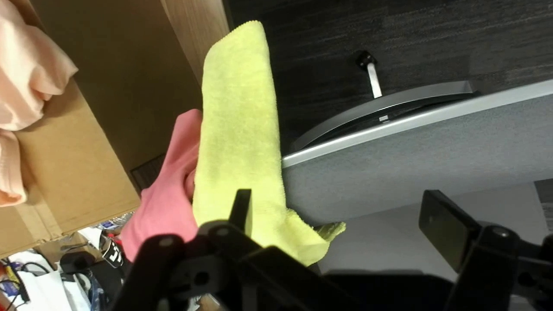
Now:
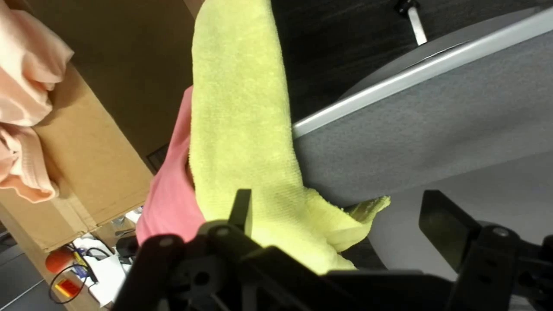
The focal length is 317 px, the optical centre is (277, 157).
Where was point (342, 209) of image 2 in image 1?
[312, 227]
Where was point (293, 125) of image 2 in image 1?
[283, 158]
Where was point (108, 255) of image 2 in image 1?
[47, 271]
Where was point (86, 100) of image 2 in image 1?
[79, 114]
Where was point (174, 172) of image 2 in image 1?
[169, 186]
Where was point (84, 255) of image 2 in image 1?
[19, 271]
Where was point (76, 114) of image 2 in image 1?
[66, 124]
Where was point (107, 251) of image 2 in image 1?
[47, 267]
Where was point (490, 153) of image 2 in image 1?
[422, 193]
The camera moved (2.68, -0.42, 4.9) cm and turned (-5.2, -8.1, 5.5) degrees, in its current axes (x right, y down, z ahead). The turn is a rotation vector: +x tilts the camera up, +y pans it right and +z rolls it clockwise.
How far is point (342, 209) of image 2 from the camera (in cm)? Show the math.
Match in image 1: (312, 227)
Lens distortion: small
Corrected for the turn = (312, 227) rotated by (5.2, 8.1, -5.5) degrees = (363, 193)
Parallax in x = 363 - 342 = 21 px
Pixels from centre = 363 - 277 = 86 px
Depth = (focal length * move right - pixels from centre * move ahead) / parallax = (317 * 2.68 - 86 * 4.9) / 21 = (849.56 - 421.4) / 21 = 428.16 / 21 = 20.4 cm
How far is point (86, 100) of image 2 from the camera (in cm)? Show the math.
Match in image 1: (79, 114)
Lens distortion: small
Corrected for the turn = (79, 114) rotated by (5.2, 8.1, -5.5) degrees = (130, 105)
Parallax in x = 130 - 86 = 44 px
Pixels from centre = 130 - 277 = -147 px
Depth = (focal length * move right - pixels from centre * move ahead) / parallax = (317 * 2.68 - (-147) * 4.9) / 44 = (849.56 - (-720.3)) / 44 = 1569.86 / 44 = 35.7 cm
